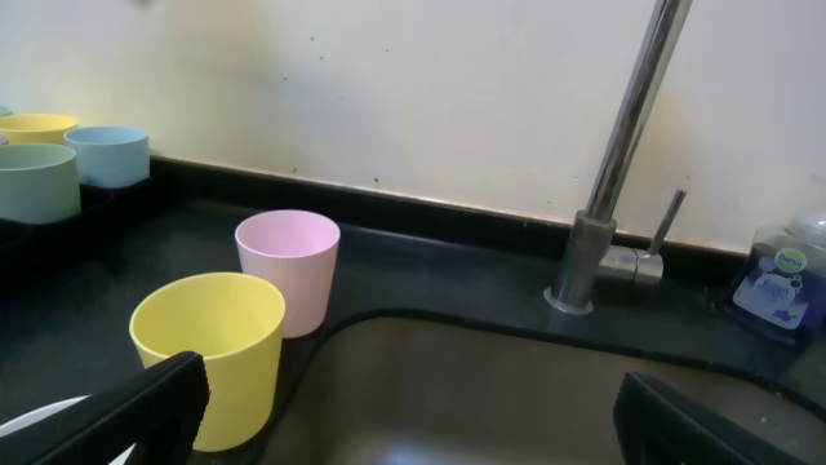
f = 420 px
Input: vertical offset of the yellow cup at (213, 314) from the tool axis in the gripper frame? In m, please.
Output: Move the gripper 0.090 m down.
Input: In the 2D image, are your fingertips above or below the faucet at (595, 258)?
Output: The fingertips appear below the faucet at (595, 258) in the 2D image.
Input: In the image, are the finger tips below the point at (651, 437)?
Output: No.
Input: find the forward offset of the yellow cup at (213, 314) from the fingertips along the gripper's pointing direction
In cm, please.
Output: About 13.5 cm, forward only.
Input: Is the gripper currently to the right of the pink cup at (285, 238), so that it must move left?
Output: Yes.
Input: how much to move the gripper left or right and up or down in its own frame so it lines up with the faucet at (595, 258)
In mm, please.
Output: The alignment correction needed for the faucet at (595, 258) in the gripper's own frame is 164 mm to the right and 125 mm down.
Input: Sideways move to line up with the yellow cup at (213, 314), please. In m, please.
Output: My estimate is 0.125 m to the left.
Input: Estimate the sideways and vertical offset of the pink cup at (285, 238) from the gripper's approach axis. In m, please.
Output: The gripper should go 0.105 m to the left and 0.086 m down.
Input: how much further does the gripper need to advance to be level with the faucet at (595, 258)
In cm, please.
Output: 26.5 cm along the approach axis.
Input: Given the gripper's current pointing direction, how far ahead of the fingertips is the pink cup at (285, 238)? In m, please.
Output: 0.228 m.
